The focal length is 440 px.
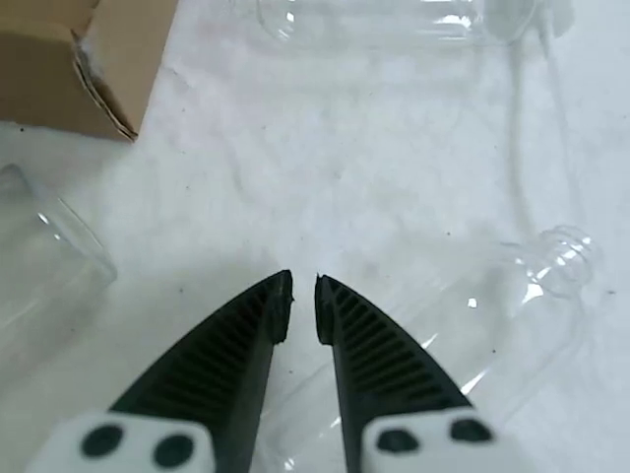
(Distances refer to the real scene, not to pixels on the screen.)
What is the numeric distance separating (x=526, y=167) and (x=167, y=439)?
0.622 ft

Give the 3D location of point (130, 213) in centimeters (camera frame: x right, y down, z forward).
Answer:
(-7.5, -0.9, 17.4)

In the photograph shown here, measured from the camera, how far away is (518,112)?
0.214 metres

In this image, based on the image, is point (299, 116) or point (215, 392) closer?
point (215, 392)

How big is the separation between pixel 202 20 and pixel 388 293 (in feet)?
0.485

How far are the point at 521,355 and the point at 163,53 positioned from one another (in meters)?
0.198

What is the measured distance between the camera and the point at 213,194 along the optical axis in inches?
7.12

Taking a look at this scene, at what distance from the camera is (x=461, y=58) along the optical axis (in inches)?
8.58

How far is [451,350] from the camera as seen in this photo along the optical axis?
175 millimetres

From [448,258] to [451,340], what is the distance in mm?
33

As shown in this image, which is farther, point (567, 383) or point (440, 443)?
point (567, 383)

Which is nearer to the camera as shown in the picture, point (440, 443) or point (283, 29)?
point (440, 443)

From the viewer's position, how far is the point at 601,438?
17.5cm

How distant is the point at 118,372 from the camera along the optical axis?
15.5 cm

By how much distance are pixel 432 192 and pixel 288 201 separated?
0.208ft

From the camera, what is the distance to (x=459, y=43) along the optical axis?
0.221 meters

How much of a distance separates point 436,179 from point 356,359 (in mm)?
116

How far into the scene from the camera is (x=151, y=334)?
161 mm

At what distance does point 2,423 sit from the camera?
0.473 ft

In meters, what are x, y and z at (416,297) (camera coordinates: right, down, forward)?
(0.038, 0.024, 0.179)

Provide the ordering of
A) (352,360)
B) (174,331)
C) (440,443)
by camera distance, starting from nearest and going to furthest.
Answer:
1. (440,443)
2. (352,360)
3. (174,331)

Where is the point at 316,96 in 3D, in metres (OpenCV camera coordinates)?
(-0.003, -0.064, 0.201)

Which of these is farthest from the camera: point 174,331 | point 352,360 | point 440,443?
point 174,331
